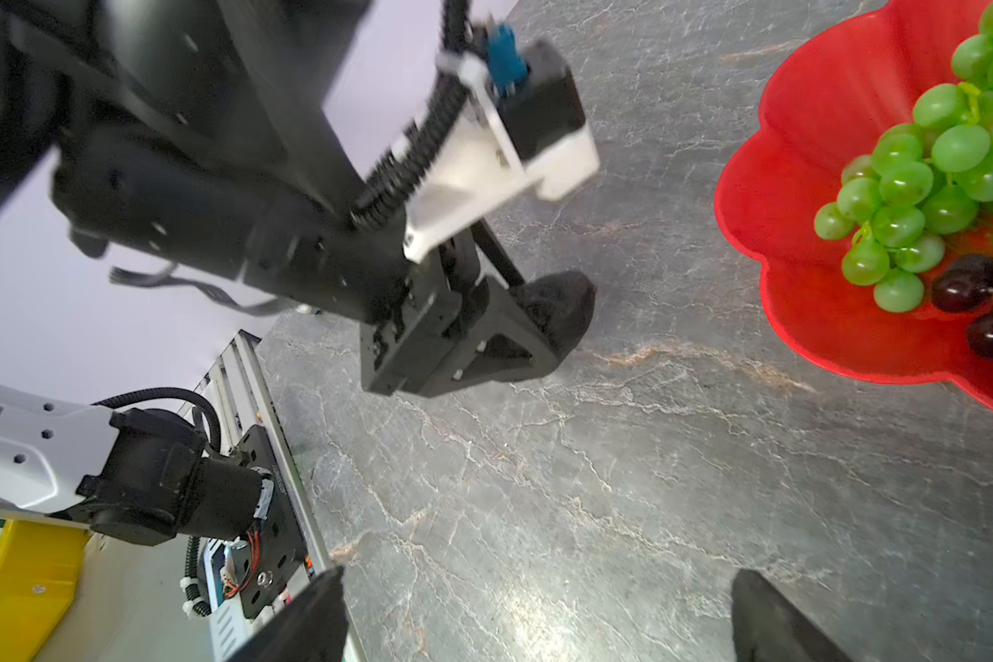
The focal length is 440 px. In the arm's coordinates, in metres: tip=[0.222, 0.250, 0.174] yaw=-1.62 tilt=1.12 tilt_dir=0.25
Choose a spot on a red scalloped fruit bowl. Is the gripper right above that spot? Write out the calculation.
Red scalloped fruit bowl: pixel (844, 88)
Going straight down, the gripper lands at: (707, 622)
Gap right in the image: about 0.140 m
Gap up in the image: about 0.252 m
Image right, in the arm's axes = (cos(yaw), sin(yaw)) = (cos(-1.62), sin(-1.62)) = (-0.049, -0.999)
Image up, in the arm's axes = (-sin(yaw), cos(yaw)) = (0.999, -0.049)
Move = gap right * image right + gap up * image up = 0.140 * (-0.049, -0.999) + 0.252 * (0.999, -0.049) = (0.245, -0.152) m
Goal = tip + move = (0.222, 0.250) + (0.245, -0.152) = (0.467, 0.098) m
Length of the move = sqrt(0.245^2 + (-0.152)^2) = 0.288 m
Lined up (within 0.02 m)? 0.288 >= 0.02, so no
